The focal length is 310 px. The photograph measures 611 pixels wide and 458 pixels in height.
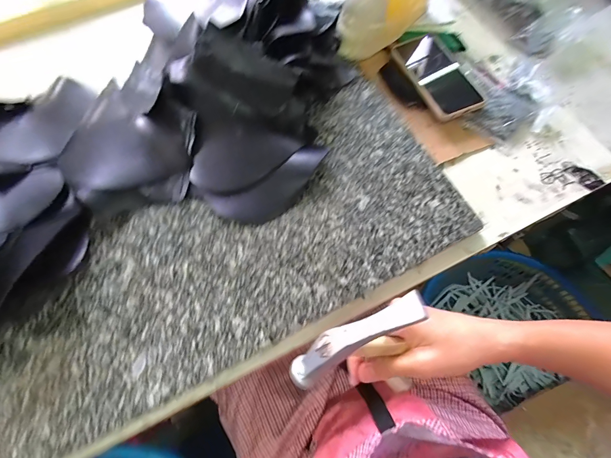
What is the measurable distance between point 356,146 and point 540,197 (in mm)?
267

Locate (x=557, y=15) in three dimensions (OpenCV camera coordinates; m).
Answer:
(0.509, -0.432, 0.624)

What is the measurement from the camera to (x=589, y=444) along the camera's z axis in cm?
73.4

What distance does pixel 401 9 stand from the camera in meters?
0.490

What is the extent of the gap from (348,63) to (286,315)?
1.304ft

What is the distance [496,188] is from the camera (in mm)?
439

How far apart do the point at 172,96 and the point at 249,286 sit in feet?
0.871

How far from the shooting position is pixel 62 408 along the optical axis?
1.083 ft

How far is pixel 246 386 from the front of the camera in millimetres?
521

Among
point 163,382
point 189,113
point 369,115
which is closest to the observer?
point 163,382

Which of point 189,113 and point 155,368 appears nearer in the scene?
point 155,368

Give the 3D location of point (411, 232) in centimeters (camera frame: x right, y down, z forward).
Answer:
(13.7, 0.4, 39.8)

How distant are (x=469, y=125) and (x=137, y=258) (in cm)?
50.5

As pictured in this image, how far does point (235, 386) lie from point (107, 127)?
0.444m

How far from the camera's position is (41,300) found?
36.8 cm

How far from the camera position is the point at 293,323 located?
14.20 inches

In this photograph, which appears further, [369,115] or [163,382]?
[369,115]

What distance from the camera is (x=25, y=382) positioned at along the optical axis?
0.338 meters

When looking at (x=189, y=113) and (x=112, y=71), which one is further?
(x=112, y=71)

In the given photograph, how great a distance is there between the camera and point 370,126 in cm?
45.7

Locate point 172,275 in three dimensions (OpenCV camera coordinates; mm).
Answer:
(-164, 57, 380)

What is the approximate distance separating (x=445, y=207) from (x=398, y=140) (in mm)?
117

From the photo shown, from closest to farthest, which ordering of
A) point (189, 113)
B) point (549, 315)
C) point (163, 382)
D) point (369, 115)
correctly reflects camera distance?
point (163, 382) → point (189, 113) → point (369, 115) → point (549, 315)
